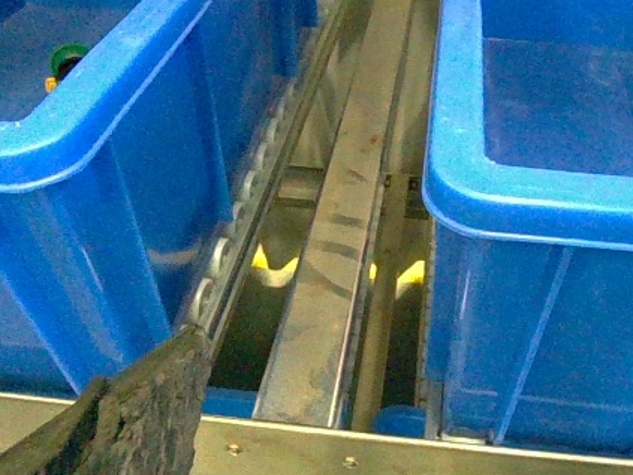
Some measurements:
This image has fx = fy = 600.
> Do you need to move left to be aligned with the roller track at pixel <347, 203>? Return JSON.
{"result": true}
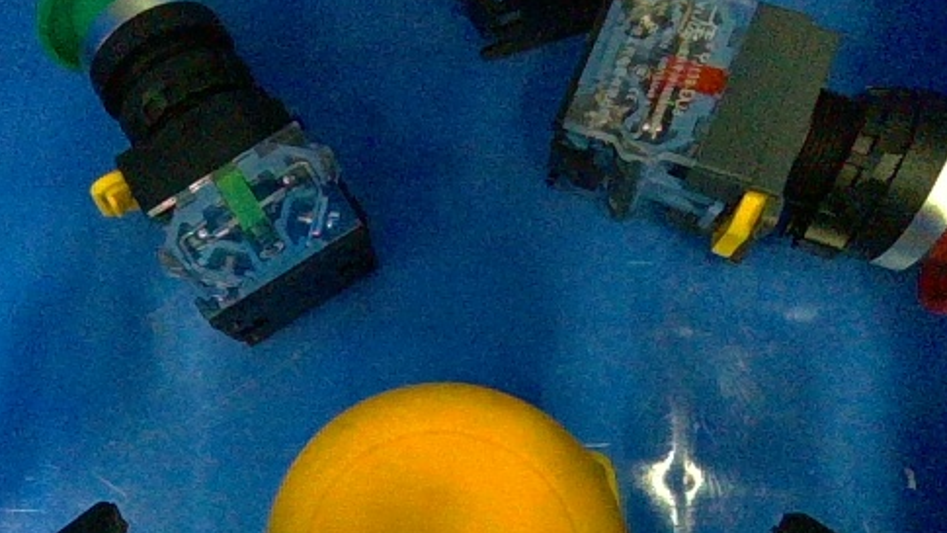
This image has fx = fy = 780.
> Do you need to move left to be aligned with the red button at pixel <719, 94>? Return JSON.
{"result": false}
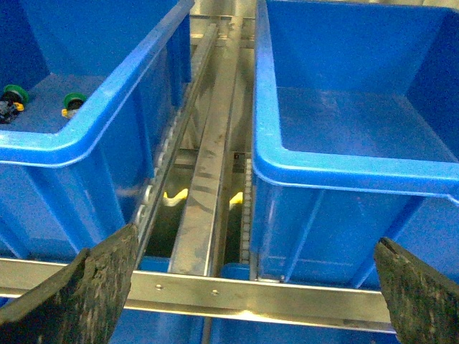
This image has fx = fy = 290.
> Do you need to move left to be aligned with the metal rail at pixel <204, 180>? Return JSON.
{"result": true}
